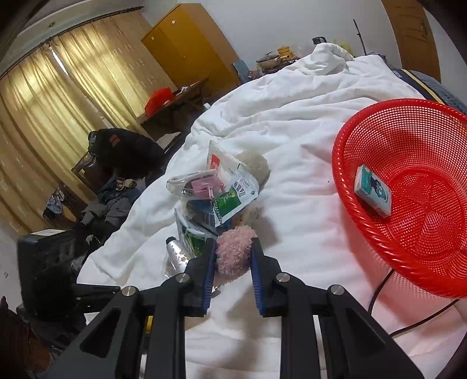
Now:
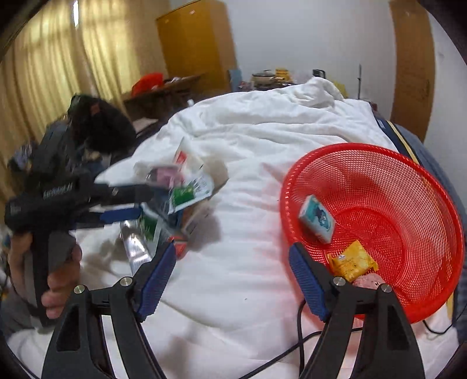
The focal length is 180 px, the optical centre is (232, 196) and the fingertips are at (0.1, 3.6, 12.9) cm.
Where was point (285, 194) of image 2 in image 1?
[338, 170]
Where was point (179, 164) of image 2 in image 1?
[214, 169]
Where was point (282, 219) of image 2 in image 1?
[341, 199]
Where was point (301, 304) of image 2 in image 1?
[376, 291]
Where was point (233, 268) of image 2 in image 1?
[303, 268]
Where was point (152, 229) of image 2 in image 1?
[201, 247]
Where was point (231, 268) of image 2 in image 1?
[301, 269]
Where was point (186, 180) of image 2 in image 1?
[226, 184]
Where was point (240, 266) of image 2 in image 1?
[307, 265]
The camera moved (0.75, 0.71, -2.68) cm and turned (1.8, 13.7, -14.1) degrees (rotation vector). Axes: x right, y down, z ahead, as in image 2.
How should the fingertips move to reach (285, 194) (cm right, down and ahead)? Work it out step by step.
Match in image 1: (338, 170)
Lens distortion: too large to triangulate
Estimated depth ≈ 23.7 cm
Right of the camera ≈ 7.2 cm
Down from the camera ≈ -0.3 cm
Offset = (right, down, depth) − fingertips = (7.2, -0.3, 23.7) − (0.1, 3.6, 12.9) = (7.1, -3.9, 10.8) cm
If I closed now, would that point be between the fingertips? no
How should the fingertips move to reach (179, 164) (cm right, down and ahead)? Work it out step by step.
Match in image 1: (214, 169)
Lens distortion: small
Corrected for the turn = (214, 169) rotated by (-1.8, -13.7, 14.1) degrees = (176, 164)
Parallax in x = 176 − 179 = -3 px, too small to triangulate
Estimated depth ≈ 32.7 cm
Right of the camera ≈ -10.2 cm
Down from the camera ≈ -6.0 cm
Offset = (right, down, depth) − fingertips = (-10.2, -6.0, 32.7) − (0.1, 3.6, 12.9) = (-10.3, -9.6, 19.8) cm
If I closed now, would that point be between the fingertips? no
